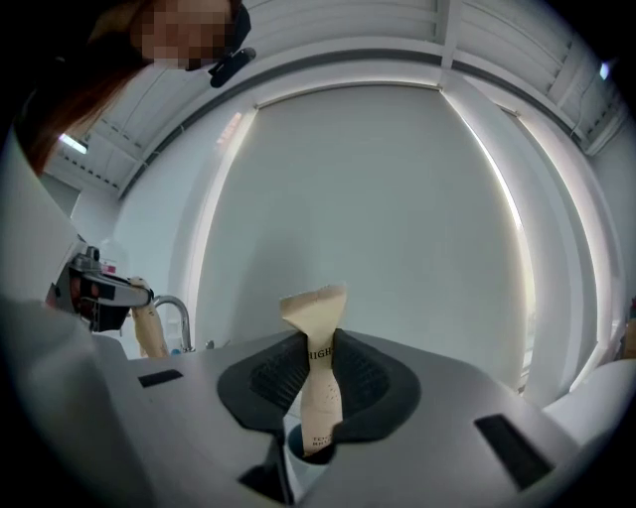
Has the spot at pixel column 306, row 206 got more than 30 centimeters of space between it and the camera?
yes
